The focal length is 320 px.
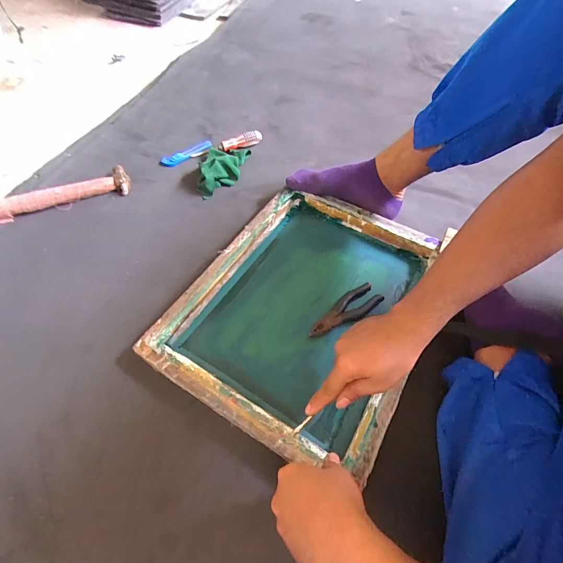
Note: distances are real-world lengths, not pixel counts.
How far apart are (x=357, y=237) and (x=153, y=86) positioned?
2.514 ft

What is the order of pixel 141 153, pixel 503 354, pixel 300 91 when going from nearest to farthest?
1. pixel 503 354
2. pixel 141 153
3. pixel 300 91

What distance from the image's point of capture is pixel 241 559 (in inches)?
14.20

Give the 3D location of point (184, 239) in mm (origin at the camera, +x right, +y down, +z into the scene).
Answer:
(-192, -82, 630)

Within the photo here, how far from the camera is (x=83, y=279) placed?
1.853ft

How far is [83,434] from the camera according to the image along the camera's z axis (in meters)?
0.432

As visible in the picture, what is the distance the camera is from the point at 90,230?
0.614 metres

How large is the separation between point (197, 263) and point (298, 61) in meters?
0.868

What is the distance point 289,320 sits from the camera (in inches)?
21.16

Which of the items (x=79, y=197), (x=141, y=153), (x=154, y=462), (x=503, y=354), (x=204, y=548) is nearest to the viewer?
(x=204, y=548)

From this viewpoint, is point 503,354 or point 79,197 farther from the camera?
point 79,197

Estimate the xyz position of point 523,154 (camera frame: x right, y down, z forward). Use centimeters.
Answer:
(51.8, -27.1, 68.5)

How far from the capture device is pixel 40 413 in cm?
44.4

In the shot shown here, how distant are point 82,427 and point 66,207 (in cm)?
44.6

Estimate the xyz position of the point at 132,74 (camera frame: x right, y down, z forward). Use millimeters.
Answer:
(-535, -746, 1153)

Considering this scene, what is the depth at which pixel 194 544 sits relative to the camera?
365 millimetres

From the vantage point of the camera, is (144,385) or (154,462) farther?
(144,385)

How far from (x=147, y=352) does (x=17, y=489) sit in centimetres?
20.8

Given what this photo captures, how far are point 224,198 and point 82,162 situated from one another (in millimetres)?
345

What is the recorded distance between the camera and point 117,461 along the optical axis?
0.411m

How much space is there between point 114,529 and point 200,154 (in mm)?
716

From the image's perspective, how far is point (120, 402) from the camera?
457mm

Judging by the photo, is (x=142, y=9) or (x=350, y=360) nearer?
(x=350, y=360)
